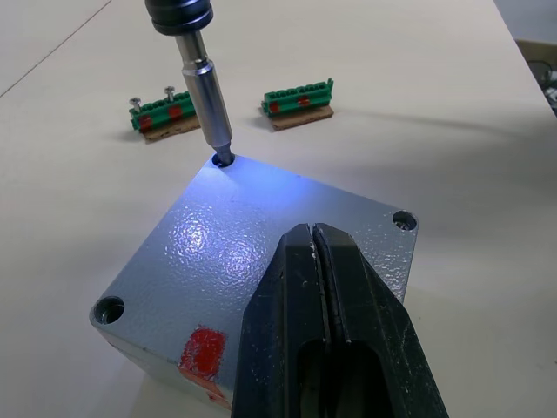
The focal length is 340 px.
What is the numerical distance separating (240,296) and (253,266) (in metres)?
0.010

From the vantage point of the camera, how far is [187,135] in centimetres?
20.7

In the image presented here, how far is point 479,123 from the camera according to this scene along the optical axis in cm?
22.5

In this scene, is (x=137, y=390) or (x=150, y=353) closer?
(x=150, y=353)

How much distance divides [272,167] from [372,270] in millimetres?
62

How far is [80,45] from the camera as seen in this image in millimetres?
265

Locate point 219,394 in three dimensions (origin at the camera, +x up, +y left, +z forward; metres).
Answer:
(-0.051, 0.016, 0.092)

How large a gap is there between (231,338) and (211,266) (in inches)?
0.88

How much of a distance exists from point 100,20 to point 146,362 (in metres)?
0.305

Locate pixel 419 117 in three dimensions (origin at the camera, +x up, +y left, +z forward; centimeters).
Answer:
(6.0, -9.3, 22.6)

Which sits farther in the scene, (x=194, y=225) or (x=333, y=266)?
(x=194, y=225)

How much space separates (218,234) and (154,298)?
0.086ft

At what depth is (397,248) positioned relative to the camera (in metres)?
0.105

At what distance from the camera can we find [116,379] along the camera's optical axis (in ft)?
0.389

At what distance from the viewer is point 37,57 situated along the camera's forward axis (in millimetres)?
253

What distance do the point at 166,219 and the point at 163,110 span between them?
0.114 meters

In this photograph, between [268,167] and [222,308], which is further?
[268,167]

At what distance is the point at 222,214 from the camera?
11.2 cm

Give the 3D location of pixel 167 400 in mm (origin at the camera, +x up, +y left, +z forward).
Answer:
(-66, 38, 116)

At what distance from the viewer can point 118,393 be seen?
0.380 ft

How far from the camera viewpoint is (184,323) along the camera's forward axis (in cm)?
9.0
